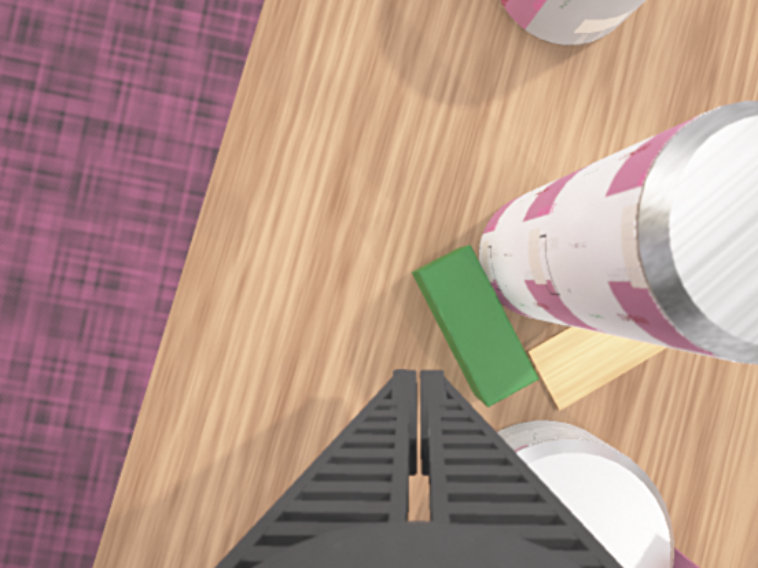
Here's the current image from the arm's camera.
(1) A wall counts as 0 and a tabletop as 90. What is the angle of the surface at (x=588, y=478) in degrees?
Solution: 90°
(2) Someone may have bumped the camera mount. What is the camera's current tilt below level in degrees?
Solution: 86°
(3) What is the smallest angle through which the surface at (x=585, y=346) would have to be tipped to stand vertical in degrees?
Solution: 90°
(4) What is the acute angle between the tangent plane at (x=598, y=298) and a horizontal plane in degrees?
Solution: 90°
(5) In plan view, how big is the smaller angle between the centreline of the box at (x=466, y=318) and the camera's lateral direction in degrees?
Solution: 63°
